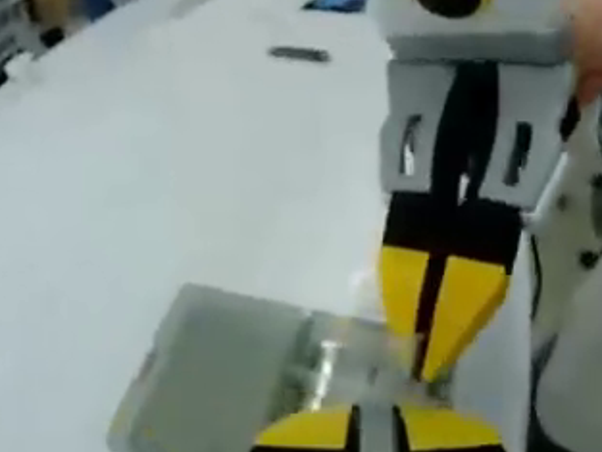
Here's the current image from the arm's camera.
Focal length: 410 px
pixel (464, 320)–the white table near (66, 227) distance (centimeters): 48
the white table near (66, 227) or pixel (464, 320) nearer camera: pixel (464, 320)
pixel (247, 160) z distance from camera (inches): 20
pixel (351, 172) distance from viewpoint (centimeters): 49
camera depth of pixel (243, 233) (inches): 17
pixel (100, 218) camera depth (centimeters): 46
